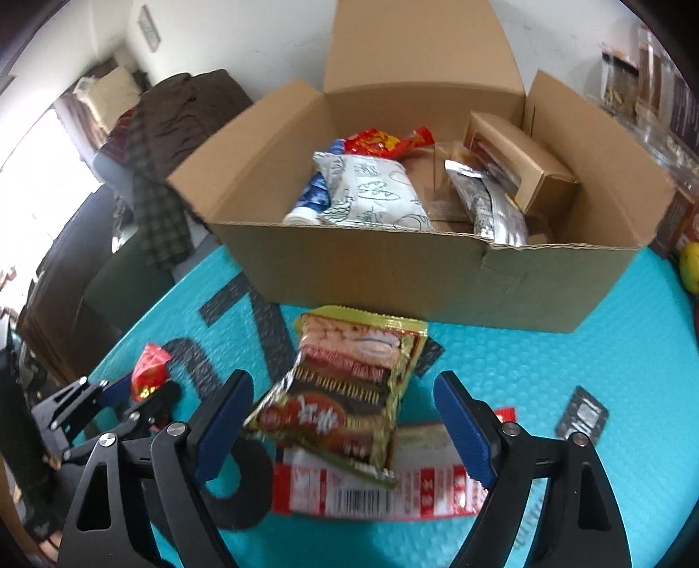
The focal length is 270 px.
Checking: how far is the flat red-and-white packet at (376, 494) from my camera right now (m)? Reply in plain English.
The distance from the camera to the flat red-and-white packet at (376, 494) is 0.110 m.
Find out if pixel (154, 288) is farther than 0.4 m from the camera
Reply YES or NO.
YES
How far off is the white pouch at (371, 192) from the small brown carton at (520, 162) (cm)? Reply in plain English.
The vector from the small brown carton at (520, 162) to the white pouch at (371, 192) has a length of 11.0 cm.
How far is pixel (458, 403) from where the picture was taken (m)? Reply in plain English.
The camera is separated from pixel (458, 403) by 0.086 m.
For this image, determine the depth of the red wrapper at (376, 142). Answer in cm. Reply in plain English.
The z-distance from the camera to the red wrapper at (376, 142) is 23.2 cm.
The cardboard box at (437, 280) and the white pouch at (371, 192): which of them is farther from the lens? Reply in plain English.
From the camera's viewpoint, the farther of the cardboard box at (437, 280) and the white pouch at (371, 192) is the white pouch.
